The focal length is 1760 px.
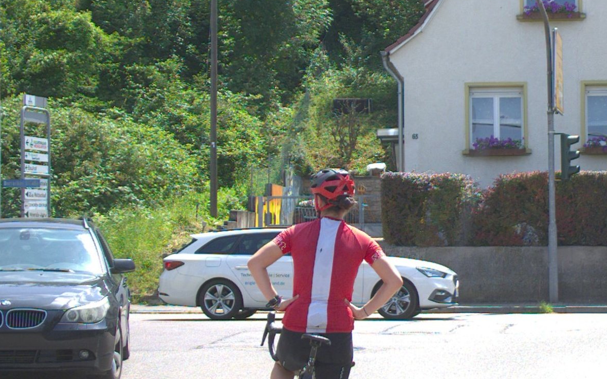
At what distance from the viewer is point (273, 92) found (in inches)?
2290

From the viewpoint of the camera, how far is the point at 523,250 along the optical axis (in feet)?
110

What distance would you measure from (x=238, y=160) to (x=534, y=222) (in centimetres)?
1906

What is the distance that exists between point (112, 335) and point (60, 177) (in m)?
21.2

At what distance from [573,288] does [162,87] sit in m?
27.6

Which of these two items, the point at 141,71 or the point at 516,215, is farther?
the point at 141,71

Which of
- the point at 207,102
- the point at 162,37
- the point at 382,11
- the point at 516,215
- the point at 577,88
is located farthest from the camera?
the point at 382,11

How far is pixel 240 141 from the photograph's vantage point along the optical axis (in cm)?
5158

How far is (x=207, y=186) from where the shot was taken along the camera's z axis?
49.2 m

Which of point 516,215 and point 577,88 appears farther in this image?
point 577,88

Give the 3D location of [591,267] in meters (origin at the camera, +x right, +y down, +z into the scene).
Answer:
(5.47, 1.47, 33.27)

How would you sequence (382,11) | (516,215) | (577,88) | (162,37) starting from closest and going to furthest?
(516,215), (577,88), (162,37), (382,11)

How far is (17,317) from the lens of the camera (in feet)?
48.9

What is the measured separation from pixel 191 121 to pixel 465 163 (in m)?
14.9

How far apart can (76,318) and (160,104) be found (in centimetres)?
3900

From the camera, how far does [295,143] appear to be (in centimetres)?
5941

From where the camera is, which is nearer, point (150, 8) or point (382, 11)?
point (150, 8)

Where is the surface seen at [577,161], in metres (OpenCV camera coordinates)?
(6.05, -0.62, 38.66)

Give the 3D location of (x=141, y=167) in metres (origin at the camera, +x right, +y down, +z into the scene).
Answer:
(-3.68, -0.49, 40.21)

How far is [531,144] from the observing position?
38.6 metres

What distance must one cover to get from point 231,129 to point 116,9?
14.6m

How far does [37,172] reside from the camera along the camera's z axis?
3779 cm

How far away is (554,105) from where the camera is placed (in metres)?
38.8
